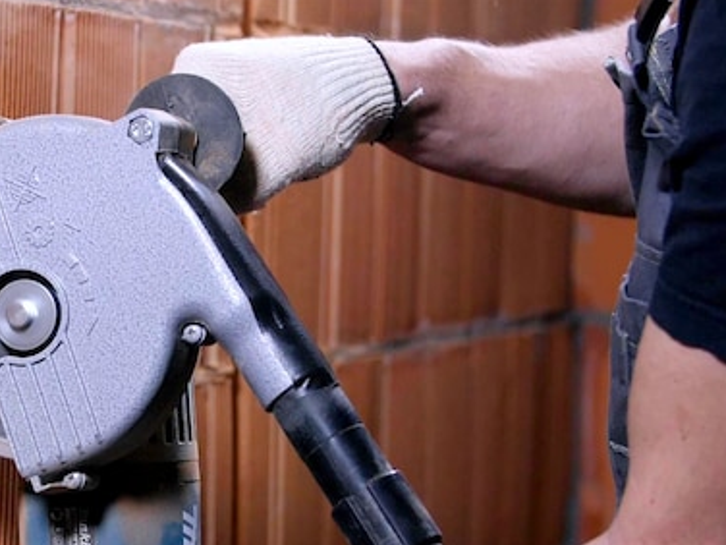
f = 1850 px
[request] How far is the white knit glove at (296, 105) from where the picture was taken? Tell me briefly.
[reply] Roughly 1.034 m from the viewpoint.
